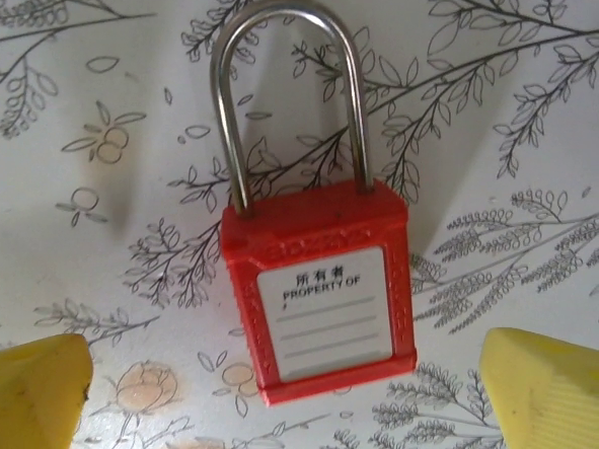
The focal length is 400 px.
What left-right shift would put the TCP in line with the padlock at x=316, y=256?

right by 6 mm

how much further does the gripper need to advance to be level with the steel shackle at x=285, y=5

22 mm

What is the depth value of the padlock at x=316, y=256?

81 mm

sideways and vertical correction to aim the gripper at the steel shackle at x=285, y=5?

left by 0 mm, up by 74 mm

